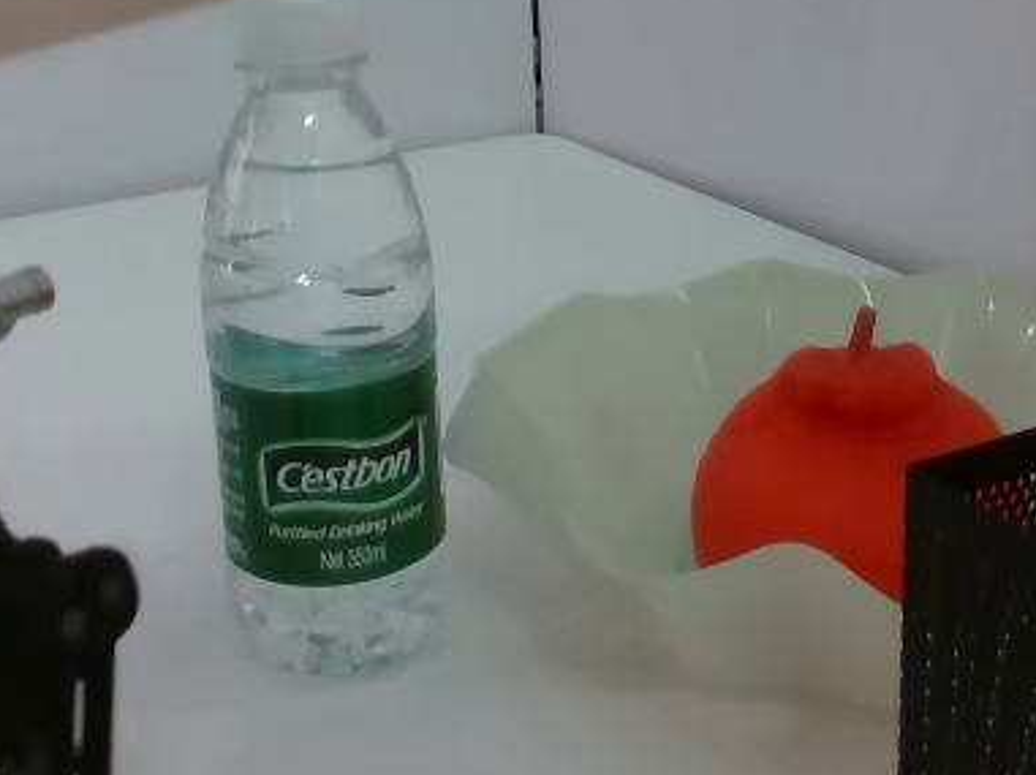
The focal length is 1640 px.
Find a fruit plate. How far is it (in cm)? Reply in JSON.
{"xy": [577, 425], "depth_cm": 50.3}
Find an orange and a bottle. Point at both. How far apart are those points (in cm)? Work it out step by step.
Orange: at (836, 463), depth ≈ 42.2 cm
Bottle: at (324, 371), depth ≈ 40.7 cm
Difference in the image plane ≈ 13.2 cm
Depth difference = 42.2 - 40.7 = 1.5 cm
Distance = sqrt(difference in the image plane^2 + depth difference^2) = sqrt(13.2^2 + 1.5^2) = 13.3 cm
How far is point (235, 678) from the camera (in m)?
0.434
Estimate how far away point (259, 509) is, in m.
0.417
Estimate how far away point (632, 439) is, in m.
0.514
